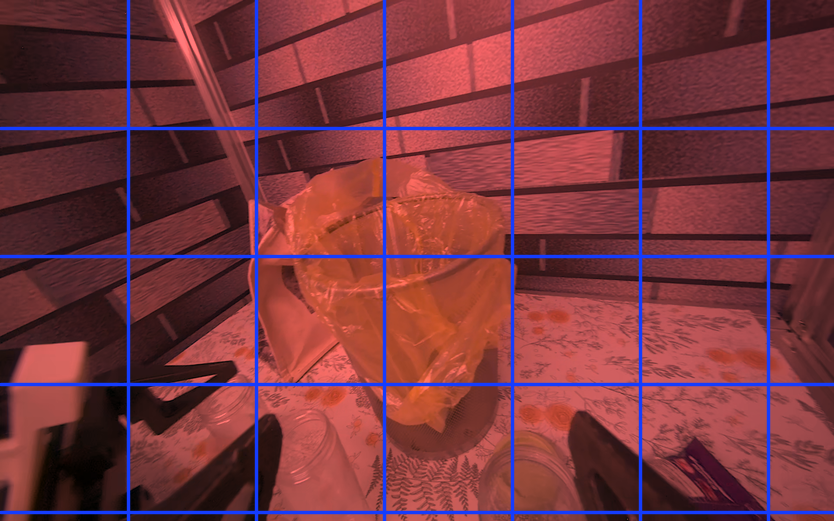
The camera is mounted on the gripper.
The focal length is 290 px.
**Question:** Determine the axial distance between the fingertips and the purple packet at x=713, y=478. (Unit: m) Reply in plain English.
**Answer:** The gripper's remaining advance to be level with the purple packet at x=713, y=478 is 0.108m.

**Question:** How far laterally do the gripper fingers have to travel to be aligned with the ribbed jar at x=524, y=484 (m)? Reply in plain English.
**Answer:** I need to move sideways to line up with the ribbed jar at x=524, y=484, and the move is 0.085m to the right.

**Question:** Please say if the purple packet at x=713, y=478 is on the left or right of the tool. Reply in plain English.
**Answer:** Compared with the jaws, the purple packet at x=713, y=478 is off to the right.

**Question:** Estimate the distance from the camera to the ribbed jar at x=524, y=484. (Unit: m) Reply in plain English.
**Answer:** Along the camera's viewing axis, the ribbed jar at x=524, y=484 is 0.242m out.

